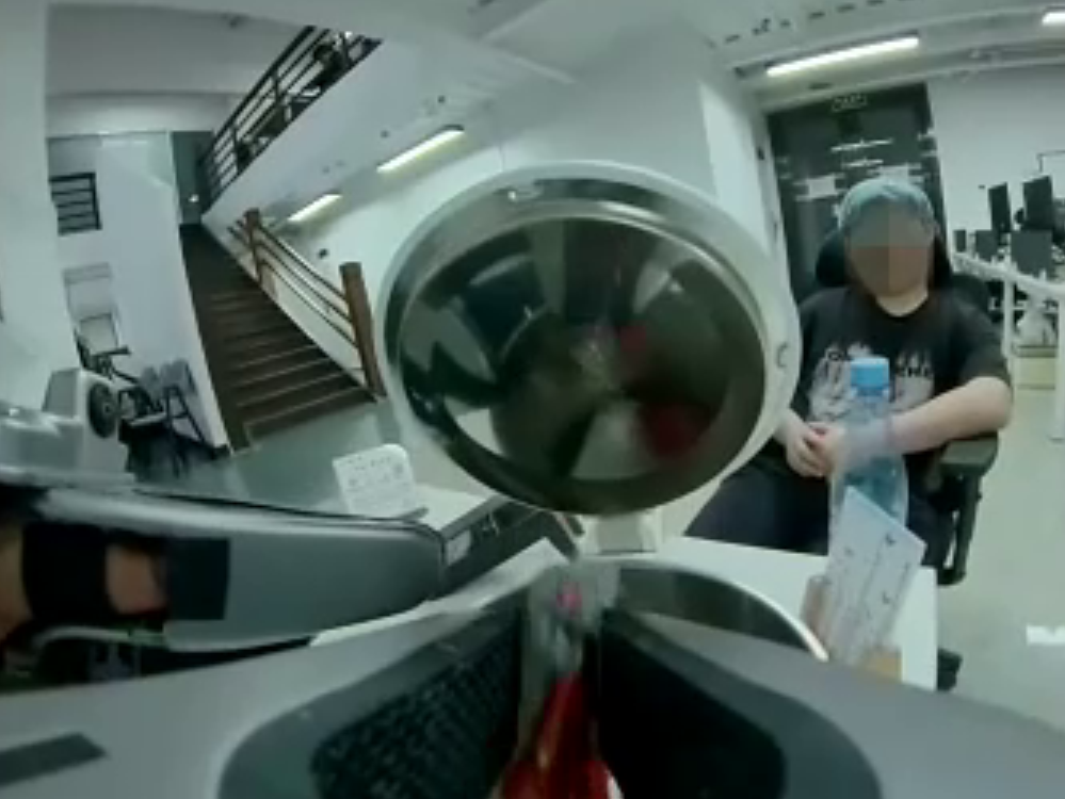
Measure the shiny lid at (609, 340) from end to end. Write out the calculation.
Actual size ≈ 11.1 cm
Endpoints: (382, 340), (765, 340)
Apparent size = 765 − 382 = 383 px
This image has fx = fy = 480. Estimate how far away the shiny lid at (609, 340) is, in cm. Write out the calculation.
Depth = focal length × actual size / apparent size = 480 × 11.1 / 383 = 13.9 cm
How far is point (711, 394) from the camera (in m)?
0.140
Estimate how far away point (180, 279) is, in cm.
291.1
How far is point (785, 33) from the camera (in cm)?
329.8
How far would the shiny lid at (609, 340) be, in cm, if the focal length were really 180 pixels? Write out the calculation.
Depth = focal length × actual size / apparent size = 180 × 11.1 / 383 = 5.2 cm
